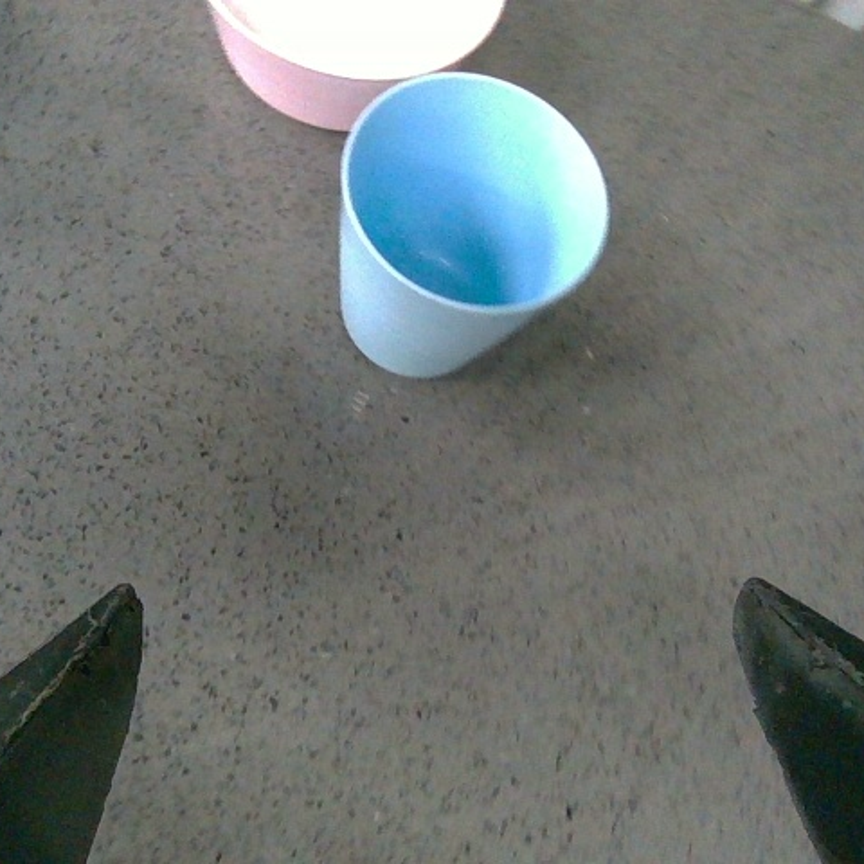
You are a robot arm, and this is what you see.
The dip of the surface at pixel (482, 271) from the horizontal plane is 84°.
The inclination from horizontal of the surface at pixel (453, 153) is 75°.
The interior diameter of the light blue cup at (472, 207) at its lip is 7.2 cm.
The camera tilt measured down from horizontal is 67°.
